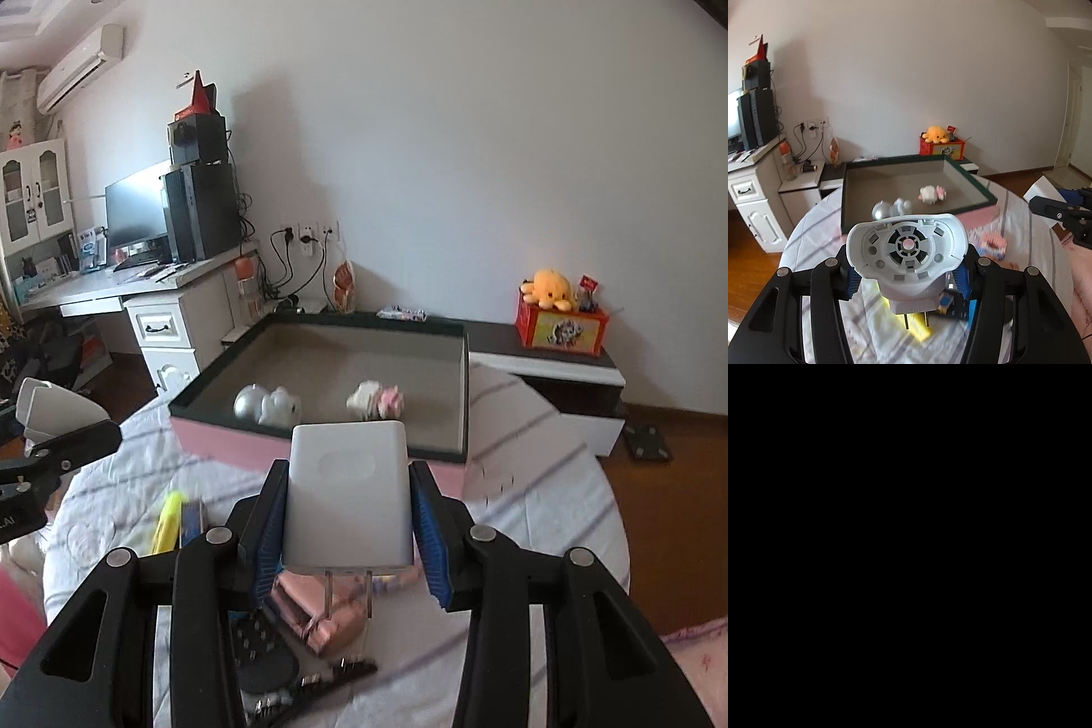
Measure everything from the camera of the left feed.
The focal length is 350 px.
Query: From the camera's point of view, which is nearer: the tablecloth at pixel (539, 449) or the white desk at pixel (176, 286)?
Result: The tablecloth
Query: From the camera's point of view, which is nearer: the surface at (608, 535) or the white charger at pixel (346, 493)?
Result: The white charger at pixel (346, 493)
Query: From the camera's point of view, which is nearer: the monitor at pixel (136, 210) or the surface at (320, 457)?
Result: The surface at (320, 457)
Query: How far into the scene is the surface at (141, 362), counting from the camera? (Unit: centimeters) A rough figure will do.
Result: Around 197 centimeters
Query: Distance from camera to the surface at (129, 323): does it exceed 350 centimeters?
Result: No
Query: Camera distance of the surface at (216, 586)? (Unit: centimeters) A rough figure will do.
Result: Around 5 centimeters
